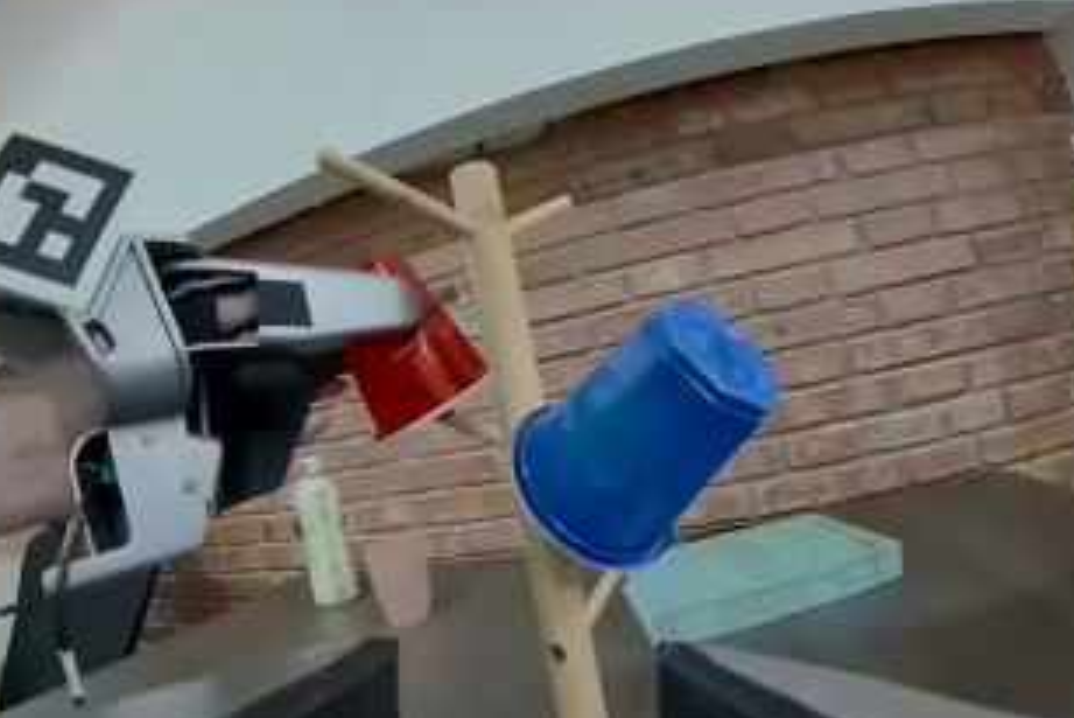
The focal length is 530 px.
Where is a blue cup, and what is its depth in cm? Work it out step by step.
Location: (606, 467)
Edges: (589, 378), (701, 489)
Apparent size = sqrt((701 - 589)^2 + (489 - 378)^2) = 158 px
True size ≈ 5.1 cm
Depth = focal length * true size / apparent size = 530 * 5.1 / 158 = 17.1 cm
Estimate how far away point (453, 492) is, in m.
0.87
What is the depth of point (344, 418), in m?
0.93
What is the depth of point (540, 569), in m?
0.22
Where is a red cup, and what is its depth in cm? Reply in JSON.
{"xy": [421, 376], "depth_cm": 22.4}
